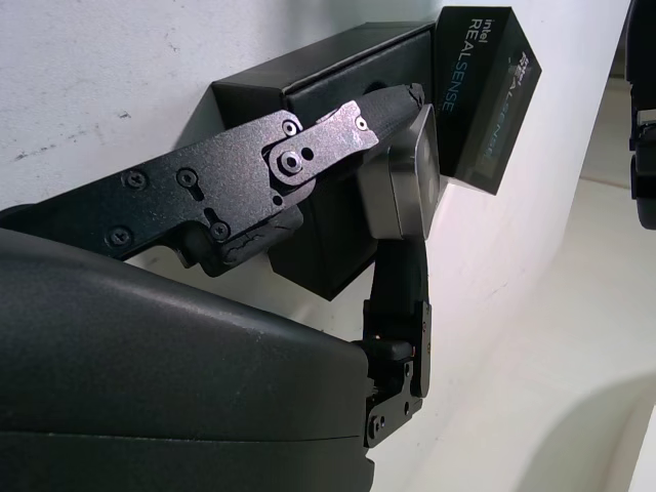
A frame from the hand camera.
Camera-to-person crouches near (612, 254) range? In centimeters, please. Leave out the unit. No person crouches in this image
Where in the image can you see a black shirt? Black shirt not found
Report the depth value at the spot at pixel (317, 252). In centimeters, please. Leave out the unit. 15.4
